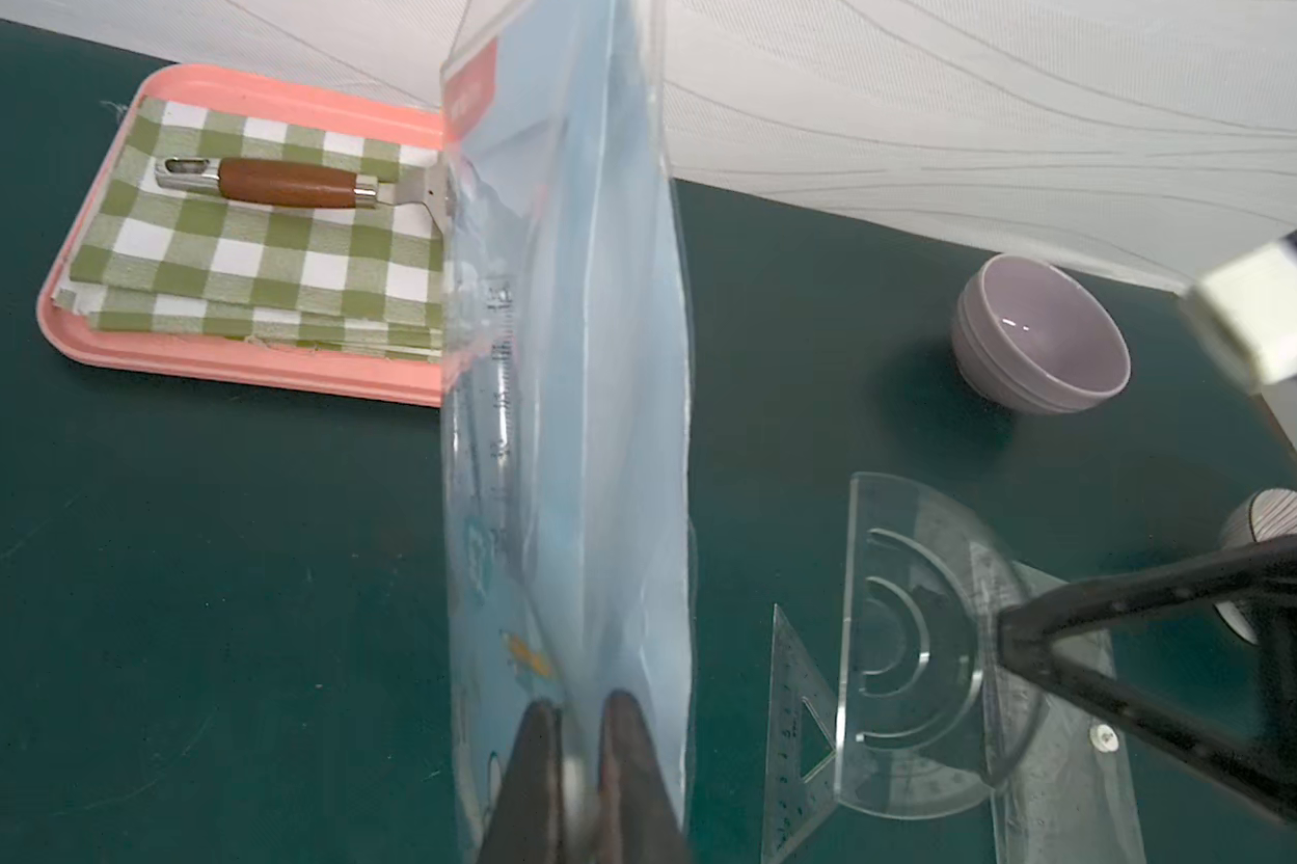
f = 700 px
### How wide must the gripper open to fit around the bowl @ (1033, 321)? Round it.
5 in, roughly.

### Estimate the distance from the camera to the bowl @ (1033, 321). Round it.
20 in or so.

### what depth is the pink tray at
Round it.
Approximately 18 in.

